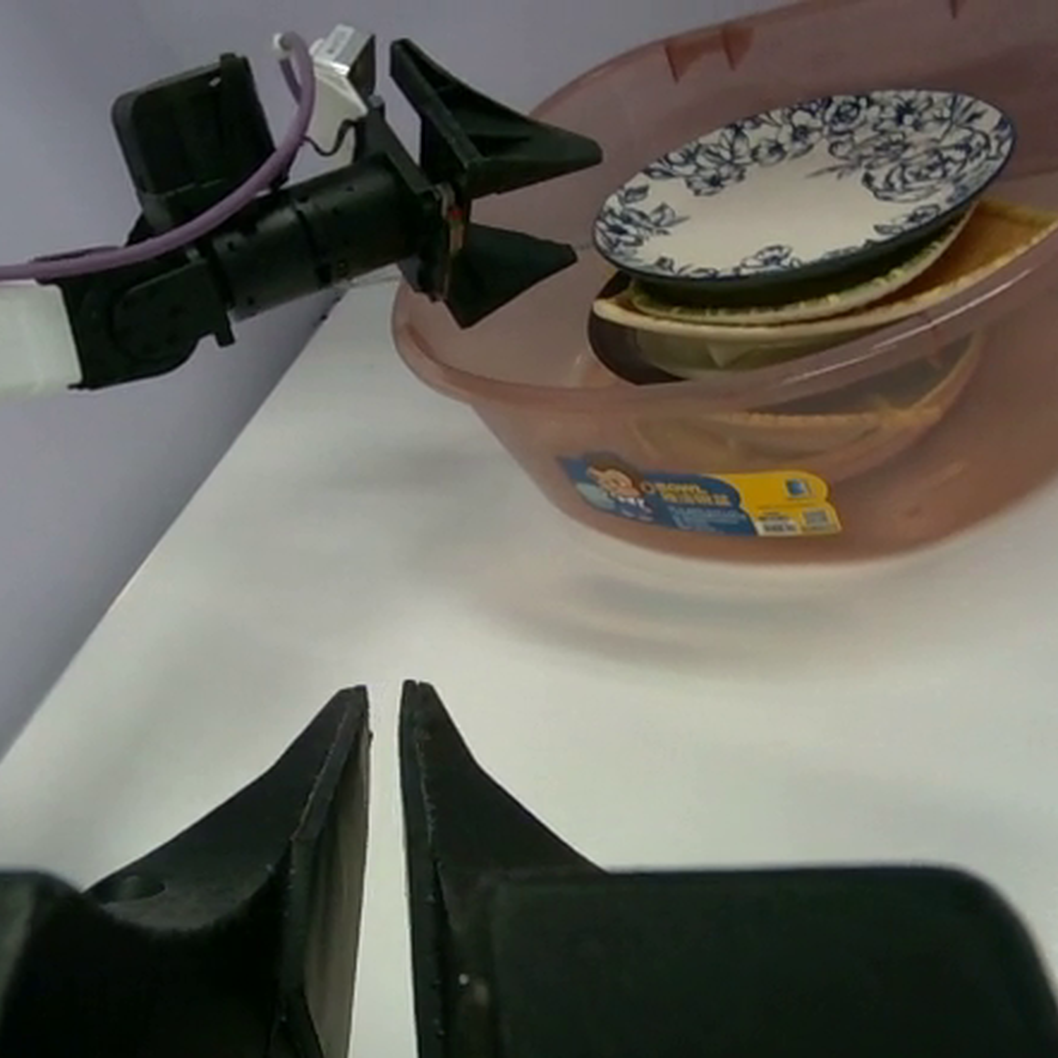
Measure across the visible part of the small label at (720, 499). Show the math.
True span ≈ 13.7 cm
Edge pixels: (575, 487), (833, 509)
Apparent span = √((833 − 575)² + (509 − 487)²) = 259 px
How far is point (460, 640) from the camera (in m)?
0.60
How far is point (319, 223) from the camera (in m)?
0.47
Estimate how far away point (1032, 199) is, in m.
0.55
